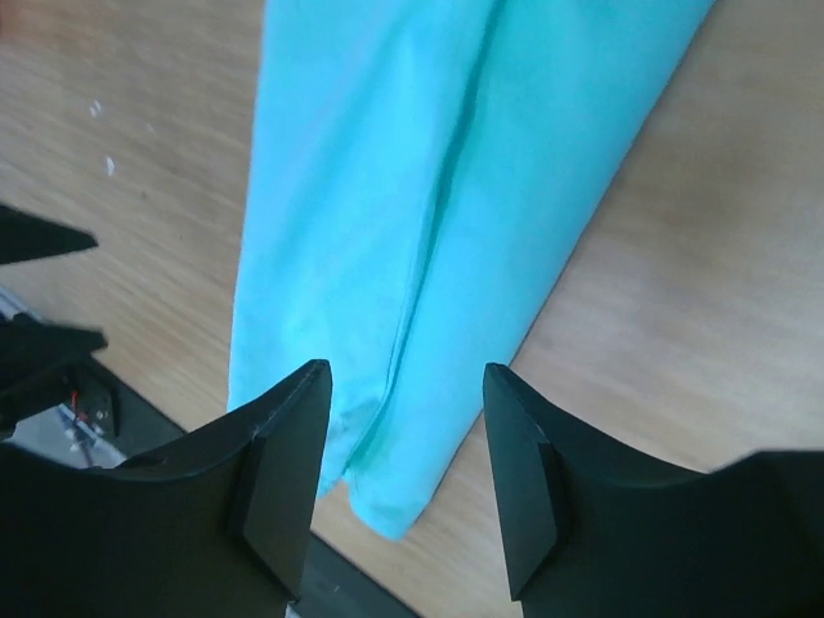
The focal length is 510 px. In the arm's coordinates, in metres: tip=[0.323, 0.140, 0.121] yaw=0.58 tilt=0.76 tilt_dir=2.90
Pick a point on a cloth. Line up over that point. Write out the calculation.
Cloth: pixel (442, 144)
Going straight down, the gripper lands at: (532, 284)
Offset right in the image ≈ -0.043 m
Offset up in the image ≈ 0.060 m
Image right, in the arm's axes = (cos(yaw), sin(yaw)) = (cos(0.58), sin(0.58)) = (0.836, 0.548)
Image up, in the arm's axes = (-sin(yaw), cos(yaw)) = (-0.548, 0.836)
Move = offset right × image right + offset up × image up = -0.043 × (0.836, 0.548) + 0.060 × (-0.548, 0.836) = (-0.069, 0.027) m
Target = tip + move = (0.323, 0.140) + (-0.069, 0.027) = (0.254, 0.167) m
Length of the move = √((-0.069)² + 0.027²) = 0.074 m
Lined up before moving (within 0.02 m)? 0.074 ≥ 0.02, so no
